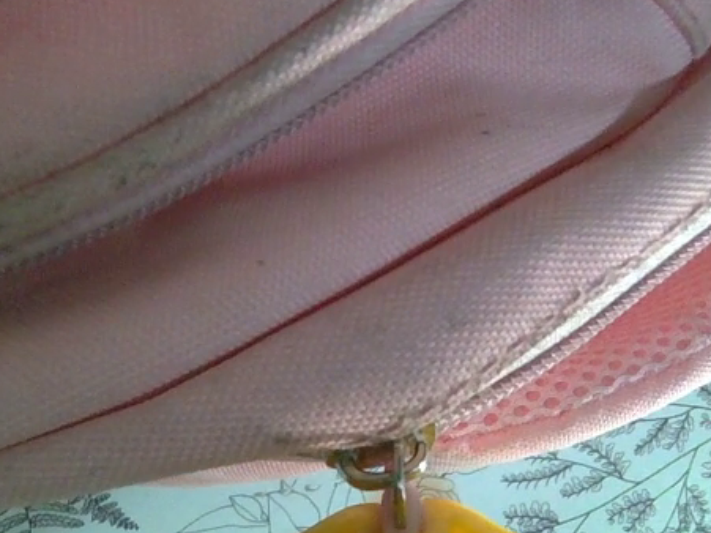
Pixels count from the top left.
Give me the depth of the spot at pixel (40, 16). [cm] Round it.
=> about 11 cm
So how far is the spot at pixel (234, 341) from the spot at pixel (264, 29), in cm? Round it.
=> about 5 cm
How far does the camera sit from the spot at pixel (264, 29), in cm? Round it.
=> about 11 cm
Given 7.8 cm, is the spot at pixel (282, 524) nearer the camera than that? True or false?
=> false
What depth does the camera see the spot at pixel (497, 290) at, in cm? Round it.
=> about 8 cm
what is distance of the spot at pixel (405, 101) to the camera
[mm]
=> about 111 mm
